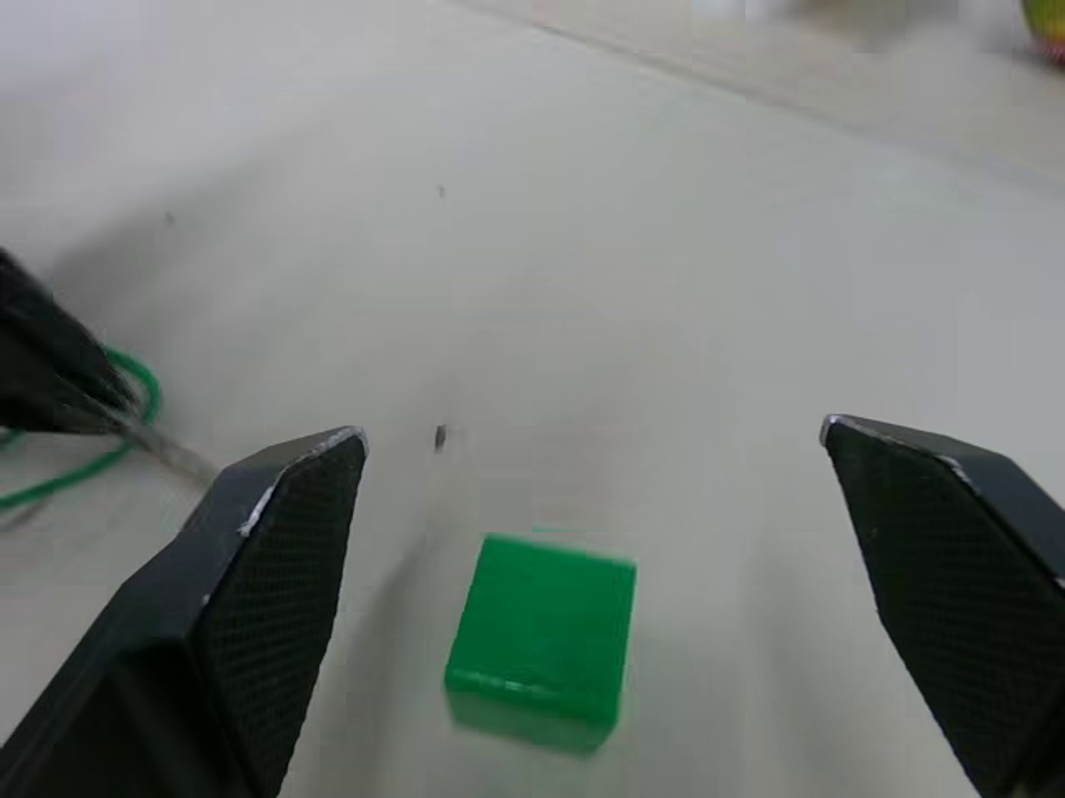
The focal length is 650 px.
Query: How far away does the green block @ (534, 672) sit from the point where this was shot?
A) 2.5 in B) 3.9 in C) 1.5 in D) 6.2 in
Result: B
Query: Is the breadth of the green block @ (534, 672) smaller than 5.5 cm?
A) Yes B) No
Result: A
